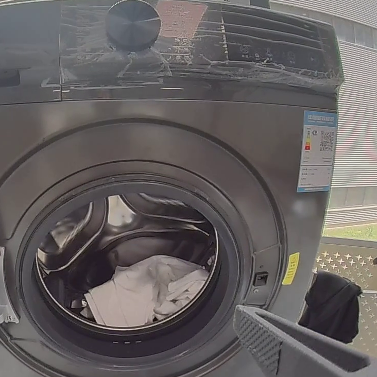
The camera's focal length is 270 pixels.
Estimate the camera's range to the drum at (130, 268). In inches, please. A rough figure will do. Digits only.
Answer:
24
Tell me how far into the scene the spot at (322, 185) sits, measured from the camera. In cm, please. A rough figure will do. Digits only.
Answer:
40
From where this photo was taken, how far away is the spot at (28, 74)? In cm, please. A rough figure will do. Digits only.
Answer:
24
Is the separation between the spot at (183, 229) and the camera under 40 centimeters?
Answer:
no
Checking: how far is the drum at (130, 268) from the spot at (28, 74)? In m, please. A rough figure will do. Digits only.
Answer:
0.50
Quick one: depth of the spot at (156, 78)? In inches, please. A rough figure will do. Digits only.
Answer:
11
